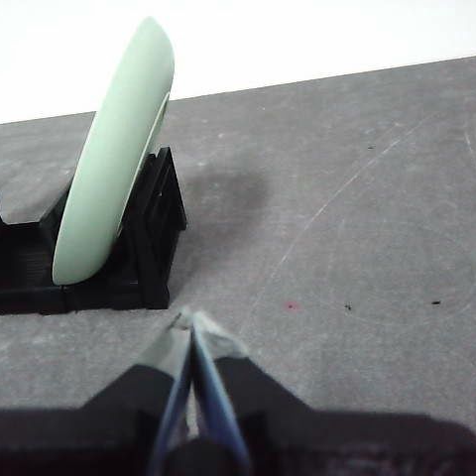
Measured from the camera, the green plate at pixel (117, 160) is 0.243 meters away.
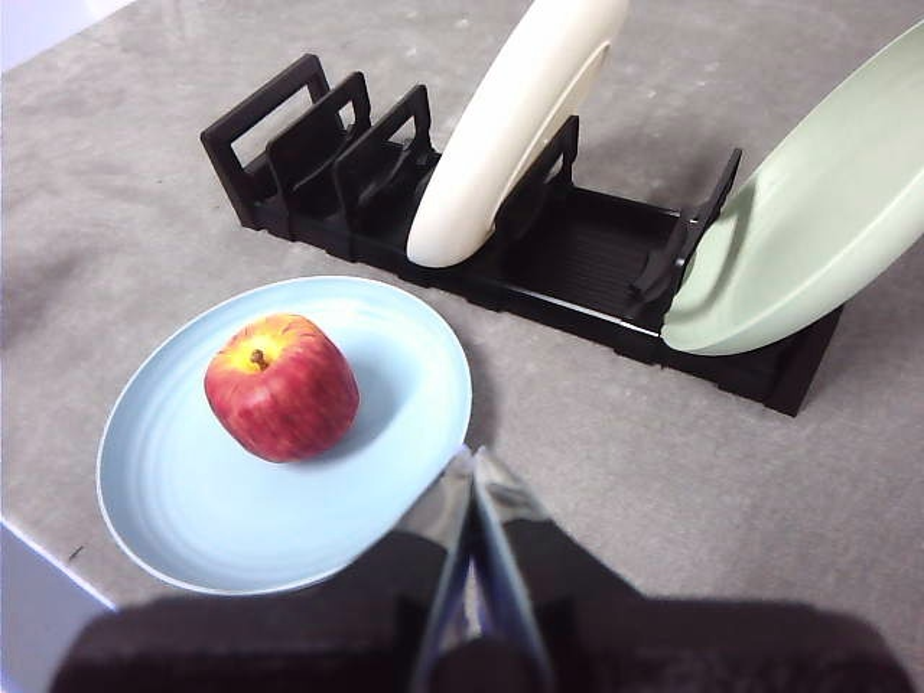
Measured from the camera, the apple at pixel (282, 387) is 0.306 meters away.
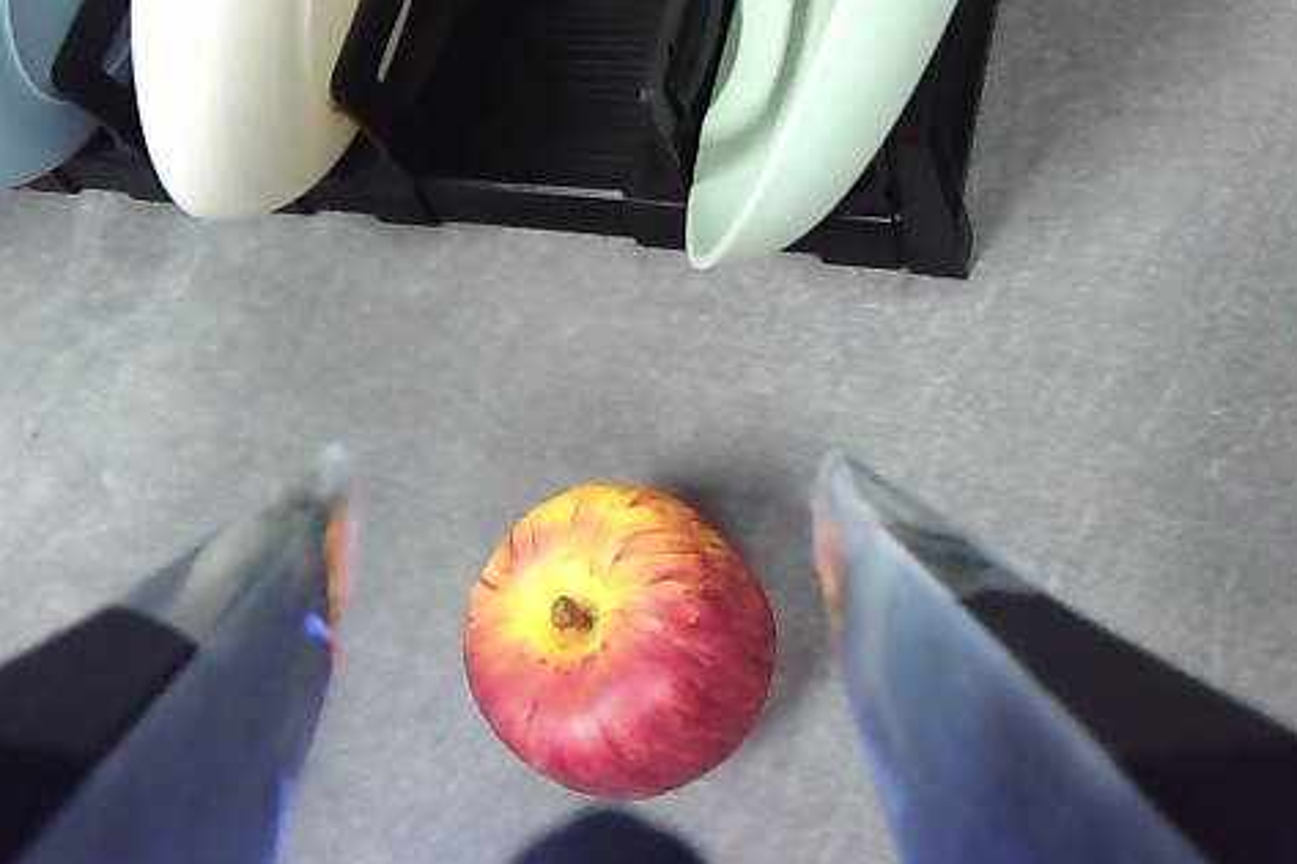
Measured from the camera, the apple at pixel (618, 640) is 0.274 meters away.
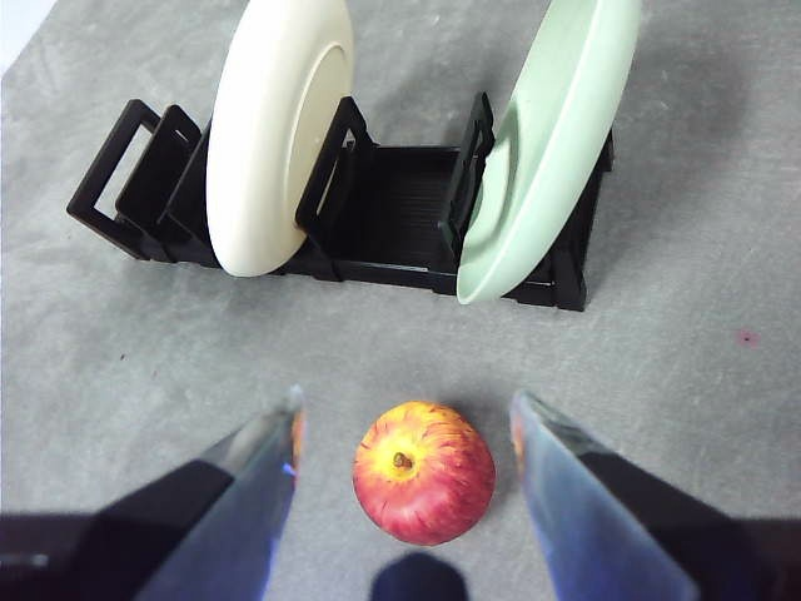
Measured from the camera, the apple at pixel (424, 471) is 0.274 meters away.
